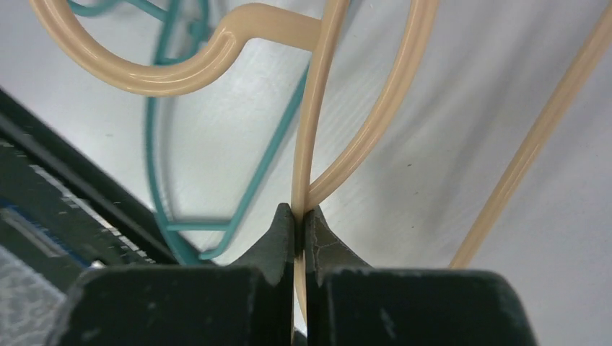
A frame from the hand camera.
the point at (x=577, y=101) depth (from camera): 17.6 cm.
the point at (x=561, y=286) z distance from camera: 21.3 cm.
farther-by the point at (x=369, y=197) vs the point at (x=499, y=17): 5.0 cm.
distance from the point at (x=601, y=166) to the point at (x=131, y=57): 31.3 cm.
the point at (x=131, y=57) z-depth: 22.2 cm.
